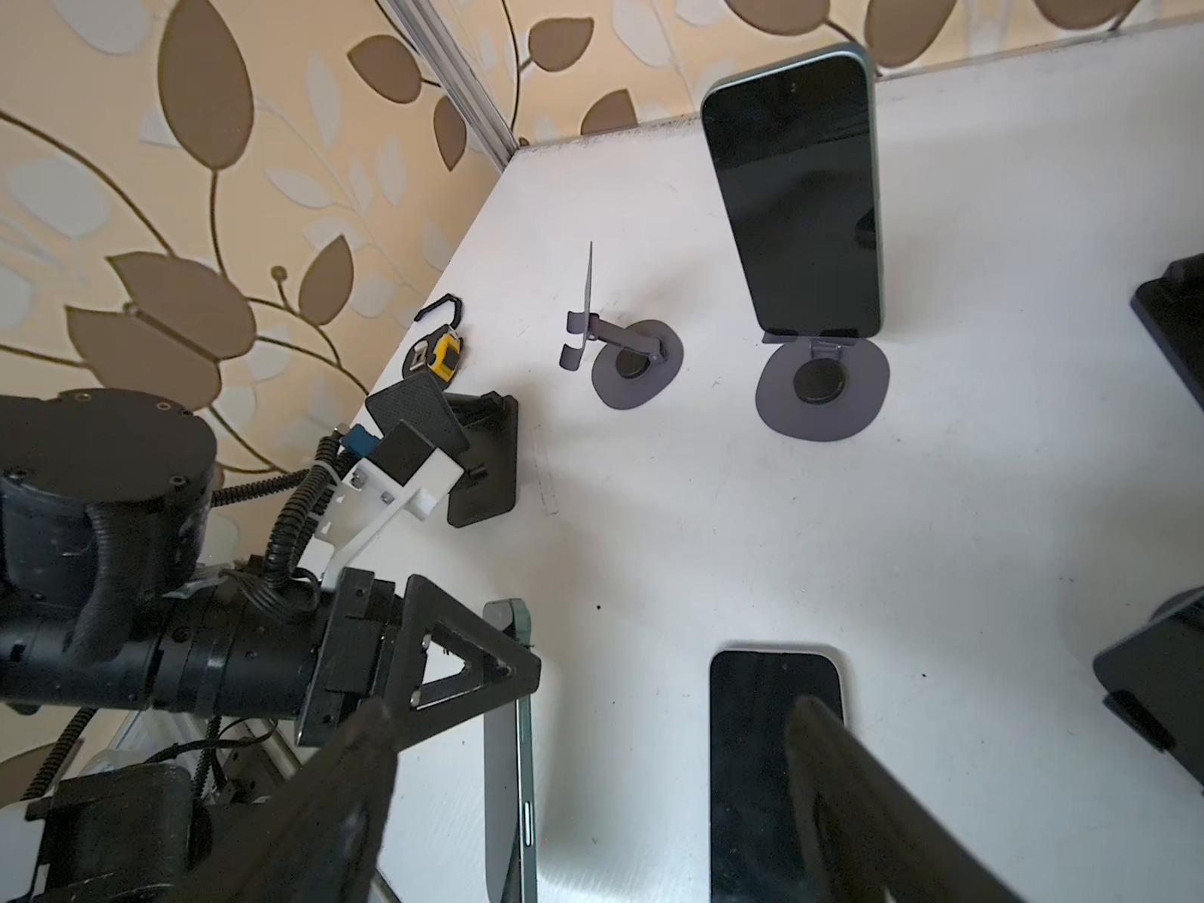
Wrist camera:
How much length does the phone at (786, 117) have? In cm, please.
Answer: around 14.4 cm
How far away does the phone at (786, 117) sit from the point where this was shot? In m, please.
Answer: It's roughly 0.218 m from the lens.
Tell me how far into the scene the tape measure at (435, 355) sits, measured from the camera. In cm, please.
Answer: It's roughly 54.5 cm from the lens.
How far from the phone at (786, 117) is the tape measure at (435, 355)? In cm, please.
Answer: They're about 41.5 cm apart.
